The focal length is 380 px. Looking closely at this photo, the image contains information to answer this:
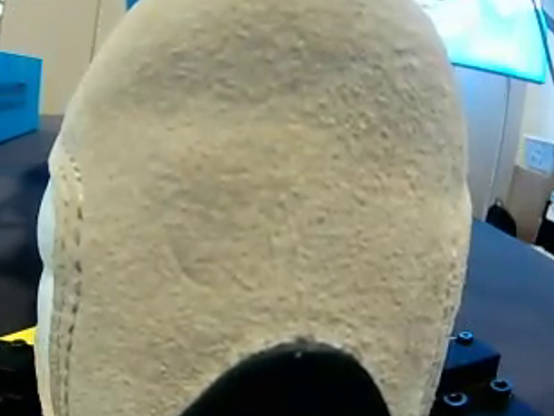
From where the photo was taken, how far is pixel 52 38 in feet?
6.588

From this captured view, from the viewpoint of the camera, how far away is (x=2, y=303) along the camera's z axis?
14.1 cm

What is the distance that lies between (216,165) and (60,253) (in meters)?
0.026

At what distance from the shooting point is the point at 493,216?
2.247 meters

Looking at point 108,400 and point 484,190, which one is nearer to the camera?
point 108,400

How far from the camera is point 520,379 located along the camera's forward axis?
14.5 cm

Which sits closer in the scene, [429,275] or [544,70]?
[429,275]

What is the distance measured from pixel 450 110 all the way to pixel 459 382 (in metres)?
0.059

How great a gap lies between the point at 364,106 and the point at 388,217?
16mm

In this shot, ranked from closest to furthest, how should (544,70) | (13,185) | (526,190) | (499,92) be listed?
(13,185) < (544,70) < (499,92) < (526,190)

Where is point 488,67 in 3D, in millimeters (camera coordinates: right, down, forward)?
(1066, -652, 1568)

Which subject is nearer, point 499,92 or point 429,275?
point 429,275

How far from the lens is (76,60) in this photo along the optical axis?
6.811 feet

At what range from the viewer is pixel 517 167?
245.5cm

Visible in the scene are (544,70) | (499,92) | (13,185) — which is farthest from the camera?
(499,92)

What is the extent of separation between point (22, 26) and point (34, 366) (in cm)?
281.5

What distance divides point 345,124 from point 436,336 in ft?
0.121

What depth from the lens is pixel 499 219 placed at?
2233mm

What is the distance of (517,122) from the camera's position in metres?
2.440

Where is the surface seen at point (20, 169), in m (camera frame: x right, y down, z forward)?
(-0.279, -0.038, 0.346)

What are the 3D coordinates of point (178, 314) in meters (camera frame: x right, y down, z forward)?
(-0.013, 0.014, 0.047)

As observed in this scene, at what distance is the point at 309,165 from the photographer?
1.95 inches

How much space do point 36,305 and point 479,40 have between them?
2.000 m
